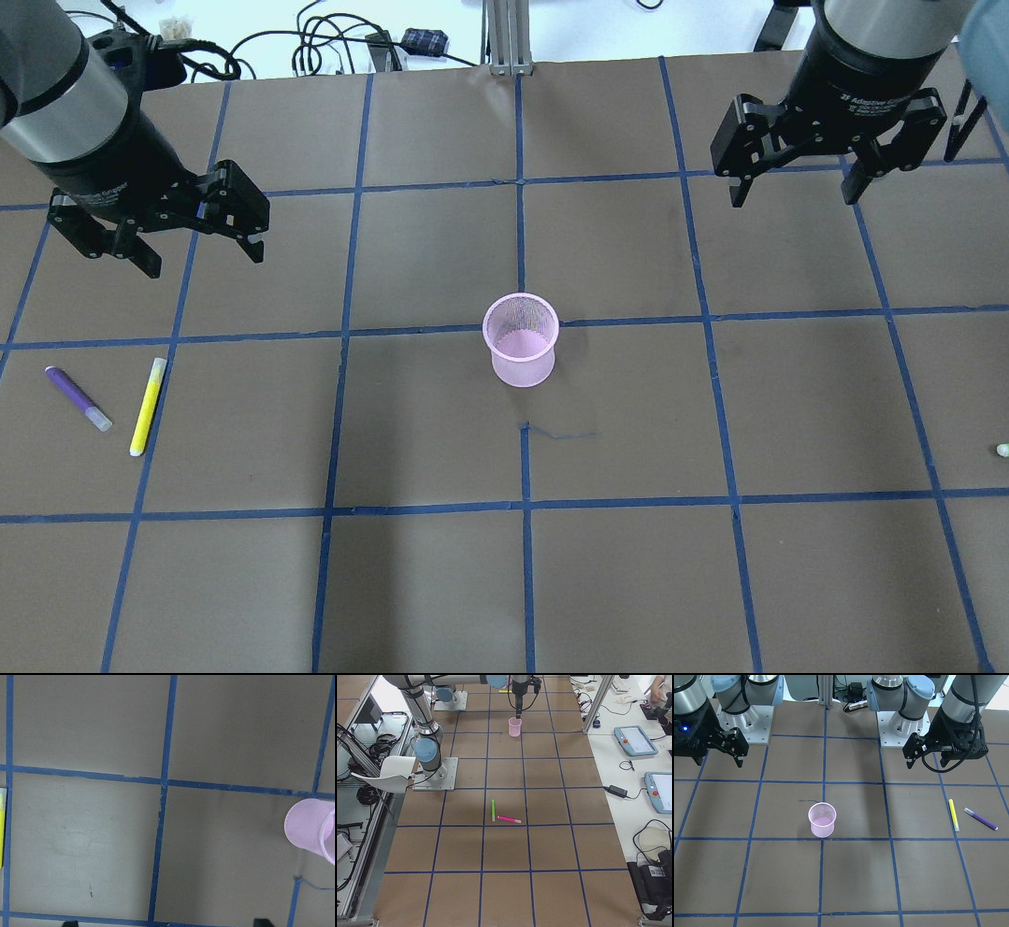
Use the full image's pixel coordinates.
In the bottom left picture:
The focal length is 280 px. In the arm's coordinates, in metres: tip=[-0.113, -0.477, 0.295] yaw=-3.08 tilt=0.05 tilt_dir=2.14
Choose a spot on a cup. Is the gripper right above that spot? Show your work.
Cup: pixel (312, 830)
Where the gripper would land: (144, 830)
Gap right in the image ≈ 0.224 m
Gap up in the image ≈ 0.013 m
Image right, in the arm's axes = (cos(yaw), sin(yaw)) = (cos(-3.08), sin(-3.08)) = (-0.998, -0.062)
Image up, in the arm's axes = (-sin(yaw), cos(yaw)) = (0.062, -0.998)
Move = gap right · image right + gap up · image up = 0.224 · (-0.998, -0.062) + 0.013 · (0.062, -0.998) = (-0.223, -0.027) m
Goal = tip + move = (-0.113, -0.477) + (-0.223, -0.027) = (-0.336, -0.504) m
Length of the move = √((-0.223)² + (-0.027)²) = 0.225 m
Lined up (within 0.02 m)? 0.225 ≥ 0.02, so no
